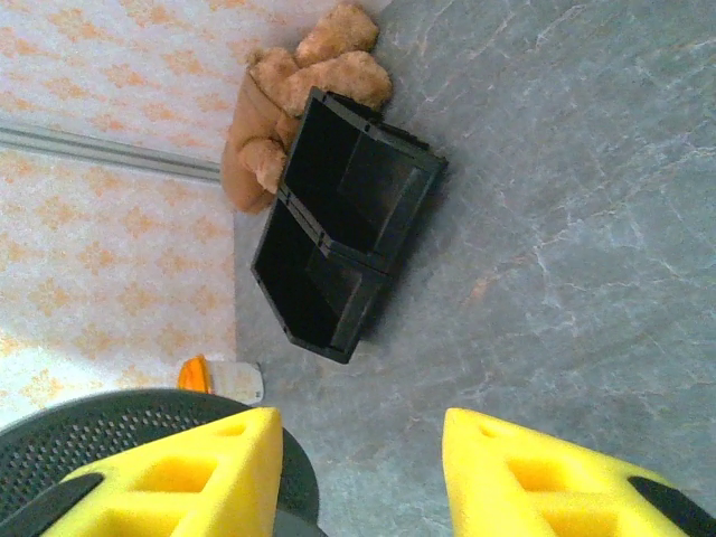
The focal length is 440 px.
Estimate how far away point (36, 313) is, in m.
0.682
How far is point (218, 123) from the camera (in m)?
0.742
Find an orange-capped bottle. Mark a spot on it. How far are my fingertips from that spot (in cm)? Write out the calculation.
Where the fingertips would meet: pixel (364, 429), depth ≈ 9.3 cm
Orange-capped bottle: pixel (218, 378), depth ≈ 64.4 cm
Ahead = object depth - fingertip depth = 64.4 - 9.3 = 55.1 cm
Right of the fingertips ≈ -21.3 cm
Down from the fingertips ≈ 13.3 cm
Total distance = √(ahead² + right² + down²) = √(55.1² + (-21.3)² + 13.3²) = 60.6 cm
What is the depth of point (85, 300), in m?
0.727
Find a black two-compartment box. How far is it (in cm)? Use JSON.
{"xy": [341, 241], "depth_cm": 42.8}
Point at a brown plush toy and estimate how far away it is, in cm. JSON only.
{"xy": [313, 78], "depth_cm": 48.0}
